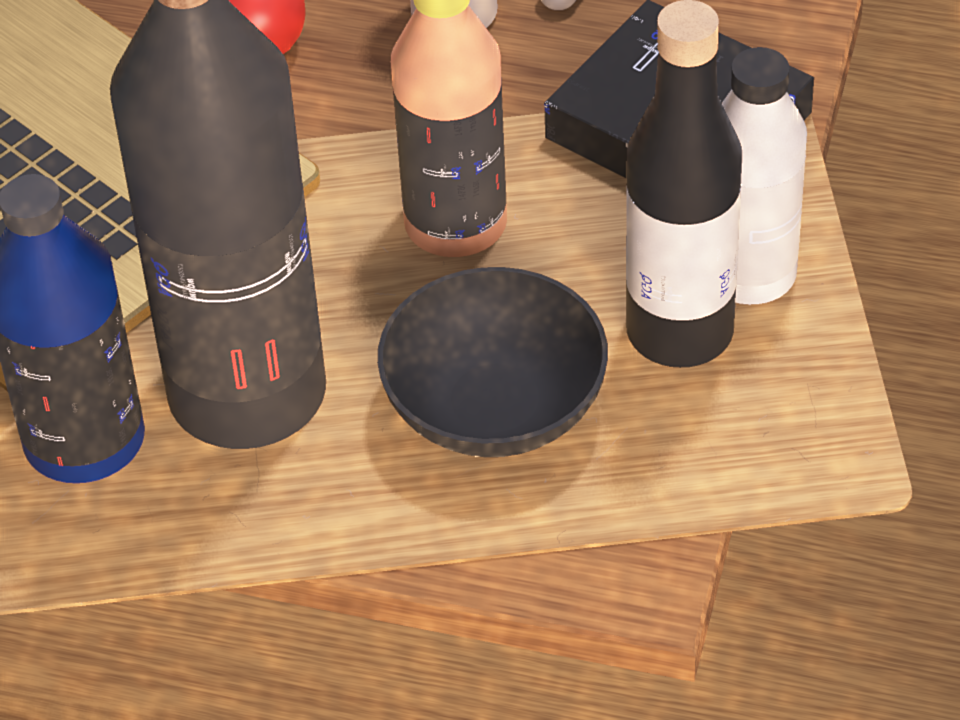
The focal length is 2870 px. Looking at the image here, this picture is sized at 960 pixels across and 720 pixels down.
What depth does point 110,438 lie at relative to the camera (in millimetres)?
1520

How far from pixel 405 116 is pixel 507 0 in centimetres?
23.7

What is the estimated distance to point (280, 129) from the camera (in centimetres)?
139.7

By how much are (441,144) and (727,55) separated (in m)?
0.216

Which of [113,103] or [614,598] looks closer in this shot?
[113,103]

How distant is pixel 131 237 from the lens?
5.370ft

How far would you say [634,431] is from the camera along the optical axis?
5.078 ft

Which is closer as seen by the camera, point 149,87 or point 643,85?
point 149,87

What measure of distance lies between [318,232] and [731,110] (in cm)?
27.0

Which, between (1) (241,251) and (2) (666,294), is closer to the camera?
(1) (241,251)

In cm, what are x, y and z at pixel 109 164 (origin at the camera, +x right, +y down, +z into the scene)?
(-21.6, -11.4, 167.5)

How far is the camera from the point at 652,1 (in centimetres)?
172.0

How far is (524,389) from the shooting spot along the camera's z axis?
5.132 feet

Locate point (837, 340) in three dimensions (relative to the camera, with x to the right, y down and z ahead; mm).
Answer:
(197, -11, 1584)

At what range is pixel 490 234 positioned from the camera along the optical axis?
1632mm

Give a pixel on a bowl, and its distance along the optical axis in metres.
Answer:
(493, 360), 1.578 metres

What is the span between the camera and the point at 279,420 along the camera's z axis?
1.540m

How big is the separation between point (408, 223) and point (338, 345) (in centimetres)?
9.0
